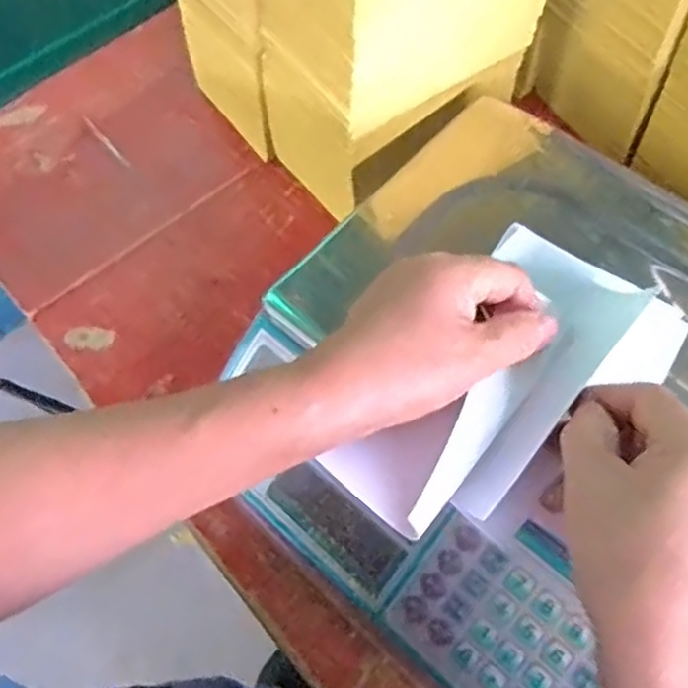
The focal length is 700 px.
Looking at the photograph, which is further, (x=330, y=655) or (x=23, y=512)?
(x=330, y=655)

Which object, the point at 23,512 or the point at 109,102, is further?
the point at 109,102

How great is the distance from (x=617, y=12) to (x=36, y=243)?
1.624 feet

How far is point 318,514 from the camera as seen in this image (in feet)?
1.390

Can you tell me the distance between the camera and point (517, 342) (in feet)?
1.048

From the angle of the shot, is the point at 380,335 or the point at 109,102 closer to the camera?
the point at 380,335

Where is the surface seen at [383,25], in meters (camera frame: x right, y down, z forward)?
(0.024, -0.190, 0.411)

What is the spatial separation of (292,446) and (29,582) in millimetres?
124

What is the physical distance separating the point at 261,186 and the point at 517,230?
0.265 metres

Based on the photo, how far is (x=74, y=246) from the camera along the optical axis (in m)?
0.597

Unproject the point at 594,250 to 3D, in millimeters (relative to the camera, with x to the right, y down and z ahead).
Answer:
(159, -59, 428)

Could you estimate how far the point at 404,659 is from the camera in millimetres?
421

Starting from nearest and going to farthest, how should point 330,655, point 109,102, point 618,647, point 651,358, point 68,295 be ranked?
point 618,647 < point 651,358 < point 330,655 < point 68,295 < point 109,102

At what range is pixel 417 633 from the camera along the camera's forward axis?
1.287ft

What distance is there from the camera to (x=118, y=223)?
1.988ft

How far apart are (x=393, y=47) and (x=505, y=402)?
0.774 ft

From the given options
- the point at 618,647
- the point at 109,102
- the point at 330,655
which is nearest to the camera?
the point at 618,647

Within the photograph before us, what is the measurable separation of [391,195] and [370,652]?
0.288 m

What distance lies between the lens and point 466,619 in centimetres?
38.1

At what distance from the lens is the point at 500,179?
453mm

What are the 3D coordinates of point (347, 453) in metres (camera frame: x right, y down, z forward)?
(0.003, 0.054, 0.350)

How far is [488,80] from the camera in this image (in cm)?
50.8

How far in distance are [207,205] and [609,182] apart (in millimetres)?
330
